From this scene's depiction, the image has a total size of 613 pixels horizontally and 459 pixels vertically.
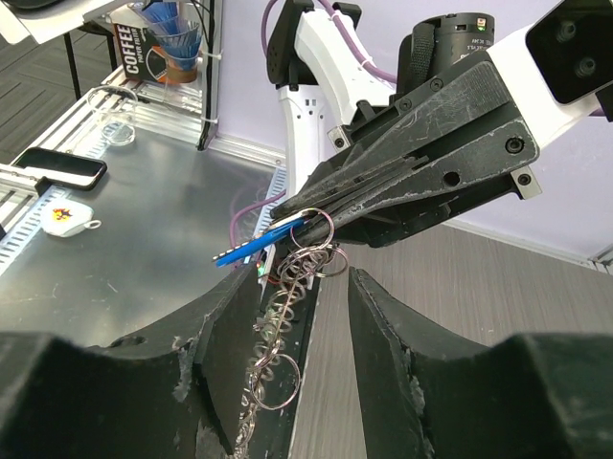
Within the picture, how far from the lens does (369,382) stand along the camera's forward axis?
97 millimetres

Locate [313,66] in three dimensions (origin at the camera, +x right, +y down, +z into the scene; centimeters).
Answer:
(0.7, -18.7, 42.9)

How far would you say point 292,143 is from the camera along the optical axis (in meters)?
0.531

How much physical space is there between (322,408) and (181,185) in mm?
481

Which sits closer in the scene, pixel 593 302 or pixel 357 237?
pixel 357 237

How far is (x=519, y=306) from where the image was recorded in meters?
0.748

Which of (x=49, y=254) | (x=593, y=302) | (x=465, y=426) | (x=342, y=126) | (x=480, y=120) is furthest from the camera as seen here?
(x=593, y=302)

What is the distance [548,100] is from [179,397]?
0.679 feet

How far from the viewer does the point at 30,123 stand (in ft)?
5.903

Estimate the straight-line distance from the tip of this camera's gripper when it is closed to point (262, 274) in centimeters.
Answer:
50.8

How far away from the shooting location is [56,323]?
52.5 cm

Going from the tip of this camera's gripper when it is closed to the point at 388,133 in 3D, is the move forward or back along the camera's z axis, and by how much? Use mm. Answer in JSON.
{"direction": "forward", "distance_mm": 22}

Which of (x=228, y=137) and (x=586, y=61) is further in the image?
(x=228, y=137)

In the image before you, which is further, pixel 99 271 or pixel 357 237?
pixel 99 271

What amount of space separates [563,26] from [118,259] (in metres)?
0.627

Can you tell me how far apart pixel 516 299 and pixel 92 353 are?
0.855m

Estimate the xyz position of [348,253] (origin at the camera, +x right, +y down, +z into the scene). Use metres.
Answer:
(0.078, 0.048, 0.730)

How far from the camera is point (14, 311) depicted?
0.523 metres

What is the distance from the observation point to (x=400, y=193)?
0.166m

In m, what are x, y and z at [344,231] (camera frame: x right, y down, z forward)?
(0.019, 0.001, 0.194)

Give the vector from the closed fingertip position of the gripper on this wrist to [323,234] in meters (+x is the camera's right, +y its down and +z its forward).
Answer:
(0.009, -0.016, 0.006)

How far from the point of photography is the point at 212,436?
0.083 meters

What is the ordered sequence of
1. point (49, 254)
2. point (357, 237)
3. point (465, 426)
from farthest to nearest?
point (49, 254) → point (357, 237) → point (465, 426)

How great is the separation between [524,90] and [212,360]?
0.627 feet

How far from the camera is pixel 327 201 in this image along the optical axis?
15.7 cm

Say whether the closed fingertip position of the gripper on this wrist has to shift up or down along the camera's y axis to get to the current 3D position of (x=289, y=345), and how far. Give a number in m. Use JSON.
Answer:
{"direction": "down", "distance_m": 0.165}

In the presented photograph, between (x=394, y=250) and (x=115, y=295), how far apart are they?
51.3 cm
